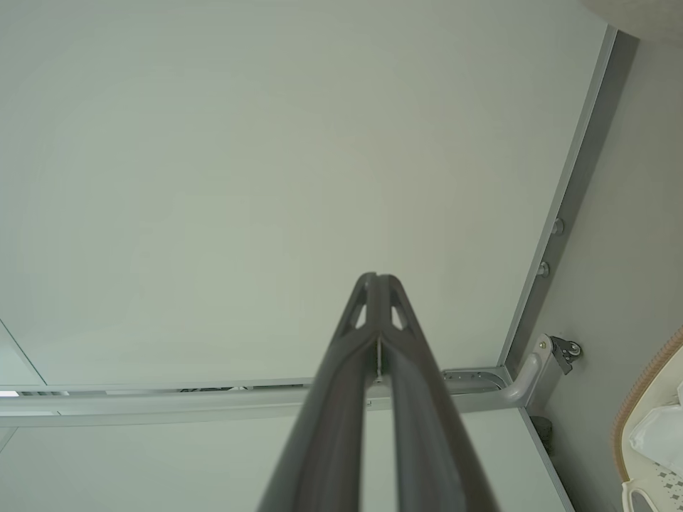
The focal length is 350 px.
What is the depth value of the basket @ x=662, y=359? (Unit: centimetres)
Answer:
34.0 cm
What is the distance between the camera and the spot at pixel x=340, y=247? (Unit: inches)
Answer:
27.3 in
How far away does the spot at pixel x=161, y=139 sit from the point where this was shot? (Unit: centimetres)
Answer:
57.4 cm
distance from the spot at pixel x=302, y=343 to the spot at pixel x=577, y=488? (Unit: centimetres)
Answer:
66.5 cm
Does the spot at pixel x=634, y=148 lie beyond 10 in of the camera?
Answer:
yes
